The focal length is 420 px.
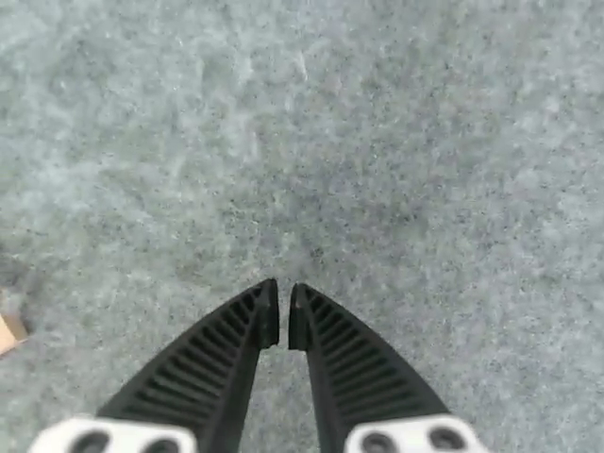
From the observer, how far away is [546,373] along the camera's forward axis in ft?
0.553

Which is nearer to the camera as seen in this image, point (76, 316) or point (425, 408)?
point (425, 408)

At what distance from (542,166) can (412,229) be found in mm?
59

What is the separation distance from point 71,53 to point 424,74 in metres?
0.137

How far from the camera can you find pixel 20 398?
0.510 feet

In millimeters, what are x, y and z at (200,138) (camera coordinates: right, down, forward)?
(-43, -34, 164)

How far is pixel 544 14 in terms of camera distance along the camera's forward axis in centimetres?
17.6

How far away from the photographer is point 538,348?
0.169m

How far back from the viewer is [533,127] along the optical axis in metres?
0.173

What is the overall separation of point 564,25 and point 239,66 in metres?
0.135

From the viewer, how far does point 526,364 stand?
0.552 feet

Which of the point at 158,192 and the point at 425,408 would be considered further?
the point at 158,192

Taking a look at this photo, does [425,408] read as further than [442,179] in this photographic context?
No

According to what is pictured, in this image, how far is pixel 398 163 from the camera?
0.555 ft

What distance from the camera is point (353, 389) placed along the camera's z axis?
8.9 centimetres

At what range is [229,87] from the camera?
166mm

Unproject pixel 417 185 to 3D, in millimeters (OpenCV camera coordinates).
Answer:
(42, -17, 169)

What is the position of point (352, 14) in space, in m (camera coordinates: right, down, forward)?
(0.016, -0.085, 0.170)

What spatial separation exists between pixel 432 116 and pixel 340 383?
0.120m

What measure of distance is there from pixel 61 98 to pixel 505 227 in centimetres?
17.9
